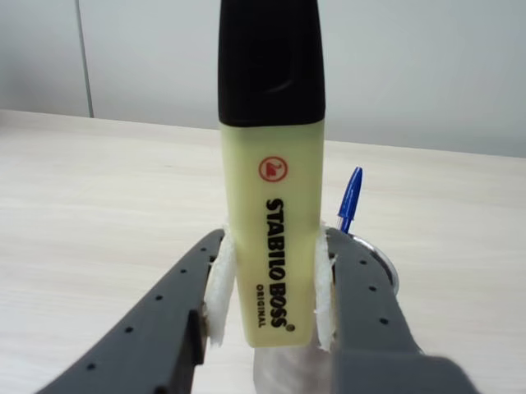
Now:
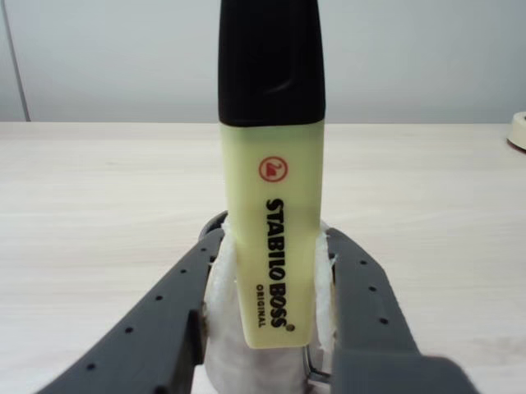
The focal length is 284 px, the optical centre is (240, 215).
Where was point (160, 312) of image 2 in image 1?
on the gripper
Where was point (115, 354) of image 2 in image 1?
on the gripper
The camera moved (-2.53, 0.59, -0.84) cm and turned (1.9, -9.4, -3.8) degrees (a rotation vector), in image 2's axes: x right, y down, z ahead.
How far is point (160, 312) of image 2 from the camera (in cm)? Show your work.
In image 1: it moves with the camera, so can't triangulate
Depth ~ 7.7 cm
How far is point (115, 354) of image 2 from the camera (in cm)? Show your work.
In image 1: it moves with the camera, so can't triangulate
Depth ~ 6.5 cm
